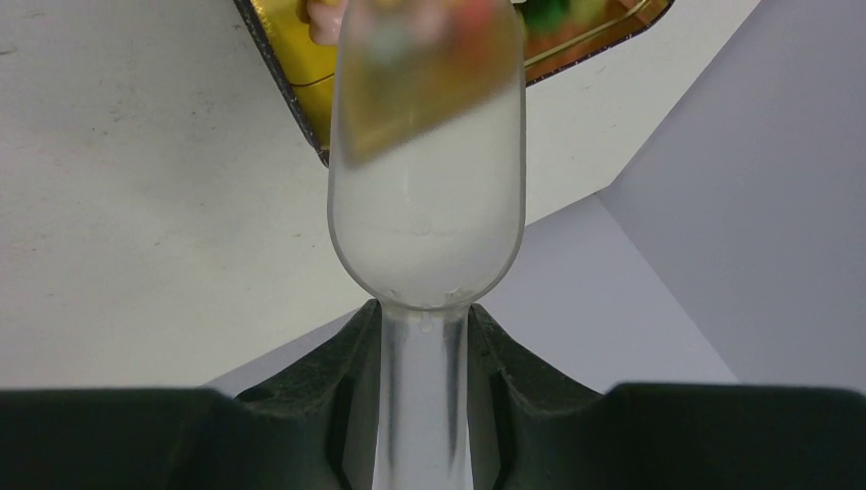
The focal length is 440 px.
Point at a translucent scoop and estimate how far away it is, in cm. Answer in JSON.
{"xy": [428, 148], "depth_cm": 12.9}
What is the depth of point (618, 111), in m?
0.42
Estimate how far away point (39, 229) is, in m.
0.19
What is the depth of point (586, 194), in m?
0.61
